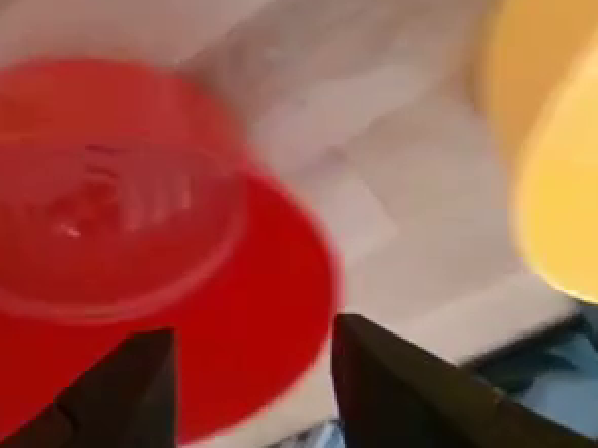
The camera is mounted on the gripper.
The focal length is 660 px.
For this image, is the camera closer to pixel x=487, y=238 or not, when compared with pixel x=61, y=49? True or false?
False
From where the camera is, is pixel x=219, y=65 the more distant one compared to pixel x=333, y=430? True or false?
False
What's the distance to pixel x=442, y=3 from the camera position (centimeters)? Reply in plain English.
The z-distance from the camera to pixel x=442, y=3 is 15.6 centimeters.
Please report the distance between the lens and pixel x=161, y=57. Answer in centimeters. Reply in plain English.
Pixel x=161, y=57 has a depth from the camera of 15.0 centimeters.
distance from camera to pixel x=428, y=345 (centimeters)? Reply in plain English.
Seen from the camera, pixel x=428, y=345 lies at a depth of 27.0 centimeters.
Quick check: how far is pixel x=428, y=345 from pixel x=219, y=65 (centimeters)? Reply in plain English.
Going straight from pixel x=428, y=345 to pixel x=219, y=65 covers 15.9 centimeters.
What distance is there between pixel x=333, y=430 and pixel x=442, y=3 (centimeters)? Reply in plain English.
The Euclidean distance from pixel x=333, y=430 to pixel x=442, y=3 measures 20.3 centimeters.
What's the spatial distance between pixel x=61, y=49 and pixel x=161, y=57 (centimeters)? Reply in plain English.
Going straight from pixel x=61, y=49 to pixel x=161, y=57 covers 2.3 centimeters.
